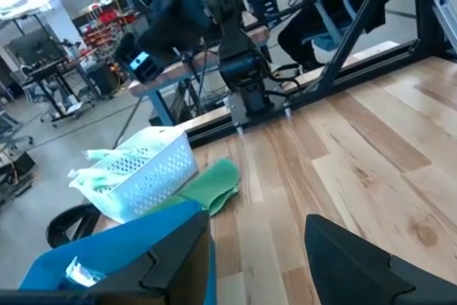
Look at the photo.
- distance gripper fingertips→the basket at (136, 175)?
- 42.5 cm
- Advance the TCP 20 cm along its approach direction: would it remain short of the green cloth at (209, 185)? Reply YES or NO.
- YES
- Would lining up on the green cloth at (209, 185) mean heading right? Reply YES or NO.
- NO
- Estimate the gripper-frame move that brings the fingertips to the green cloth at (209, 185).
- left by 4.9 cm; down by 13.7 cm; forward by 39.8 cm
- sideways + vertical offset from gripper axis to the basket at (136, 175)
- left by 16.1 cm; down by 11.2 cm
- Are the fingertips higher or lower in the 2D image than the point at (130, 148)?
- lower
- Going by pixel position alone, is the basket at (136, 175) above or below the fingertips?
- above
